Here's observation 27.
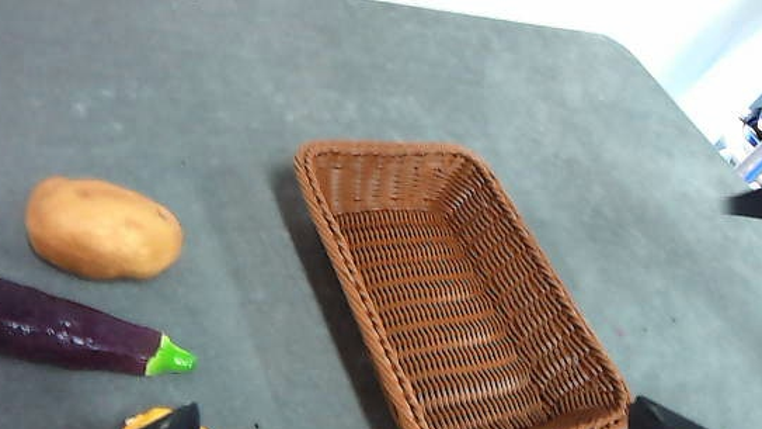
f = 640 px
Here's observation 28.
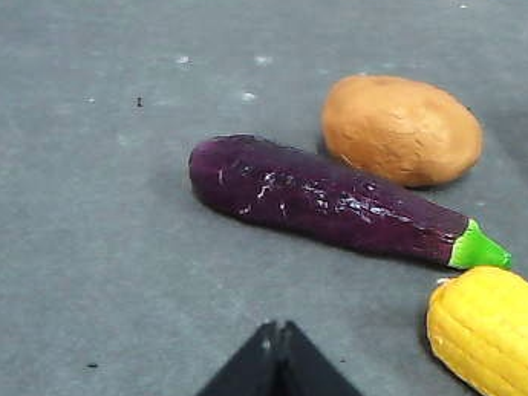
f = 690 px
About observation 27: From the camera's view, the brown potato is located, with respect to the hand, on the left.
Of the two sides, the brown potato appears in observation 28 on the right.
